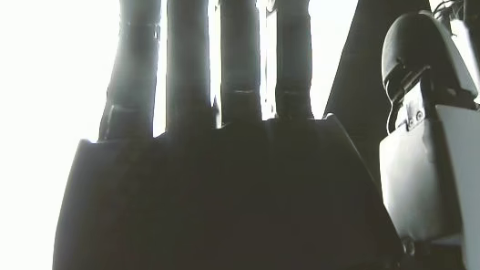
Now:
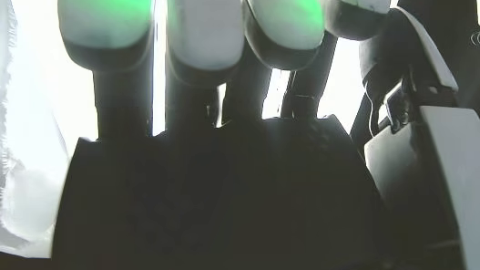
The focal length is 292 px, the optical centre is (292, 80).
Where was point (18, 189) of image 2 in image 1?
out of view
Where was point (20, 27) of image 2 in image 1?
out of view
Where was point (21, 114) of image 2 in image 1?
out of view
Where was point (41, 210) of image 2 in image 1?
out of view
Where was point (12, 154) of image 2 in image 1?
out of view
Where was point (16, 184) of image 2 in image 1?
out of view
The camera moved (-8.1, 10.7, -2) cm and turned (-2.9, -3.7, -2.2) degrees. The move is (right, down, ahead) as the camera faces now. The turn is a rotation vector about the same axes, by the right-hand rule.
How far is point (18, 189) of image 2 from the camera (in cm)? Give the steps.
Match in image 1: out of view, so can't triangulate
Estimated depth ≈ 35.0 cm
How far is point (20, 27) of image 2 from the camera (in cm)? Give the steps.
Match in image 1: out of view, so can't triangulate
Estimated depth ≈ 30.6 cm
